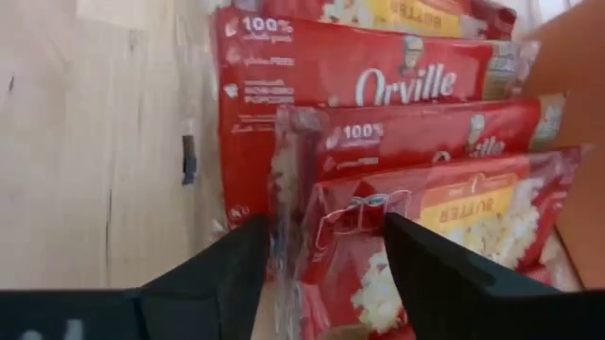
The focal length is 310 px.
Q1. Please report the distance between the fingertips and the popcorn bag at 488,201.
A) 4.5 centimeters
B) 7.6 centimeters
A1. B) 7.6 centimeters

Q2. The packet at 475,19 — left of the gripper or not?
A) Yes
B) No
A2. B) No

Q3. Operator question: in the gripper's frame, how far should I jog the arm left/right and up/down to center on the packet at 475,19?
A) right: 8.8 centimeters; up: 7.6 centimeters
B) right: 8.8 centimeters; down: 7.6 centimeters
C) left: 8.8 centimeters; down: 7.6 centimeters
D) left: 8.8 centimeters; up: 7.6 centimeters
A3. A) right: 8.8 centimeters; up: 7.6 centimeters

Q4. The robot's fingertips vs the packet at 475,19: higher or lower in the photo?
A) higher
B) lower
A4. B) lower

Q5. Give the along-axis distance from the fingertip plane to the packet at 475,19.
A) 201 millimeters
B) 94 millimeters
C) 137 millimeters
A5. B) 94 millimeters

